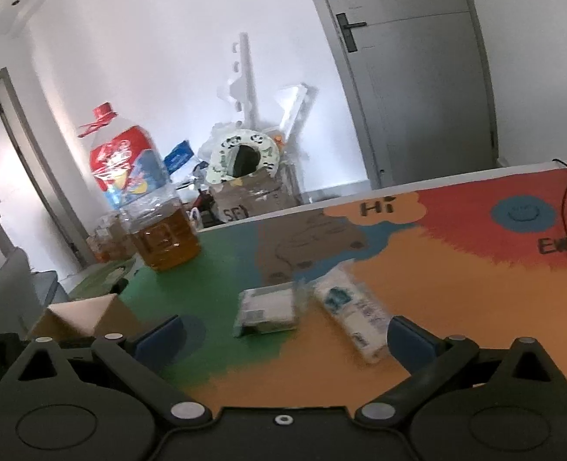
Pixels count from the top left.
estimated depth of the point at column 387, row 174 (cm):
191
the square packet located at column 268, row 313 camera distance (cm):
32
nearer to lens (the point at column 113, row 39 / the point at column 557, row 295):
point at column 557, row 295
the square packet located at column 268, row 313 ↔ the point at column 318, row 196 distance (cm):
177
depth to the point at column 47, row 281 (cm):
134
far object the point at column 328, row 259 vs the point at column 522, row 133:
point at column 522, row 133
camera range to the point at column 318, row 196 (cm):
205
